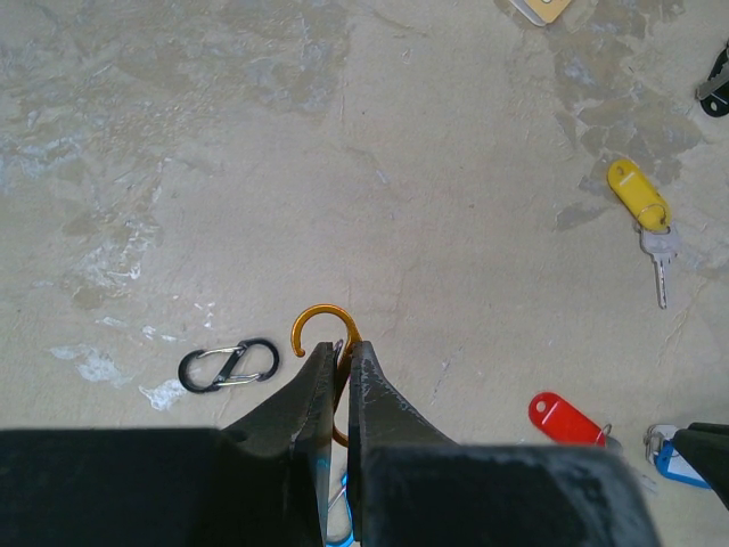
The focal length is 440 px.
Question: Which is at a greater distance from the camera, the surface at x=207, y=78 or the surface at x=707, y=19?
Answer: the surface at x=707, y=19

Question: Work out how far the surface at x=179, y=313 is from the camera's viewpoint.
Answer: 9.0 inches

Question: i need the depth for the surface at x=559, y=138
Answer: 10.3 inches

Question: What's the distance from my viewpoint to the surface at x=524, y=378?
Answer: 9.9 inches

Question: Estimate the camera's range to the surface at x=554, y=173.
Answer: 10.3 inches

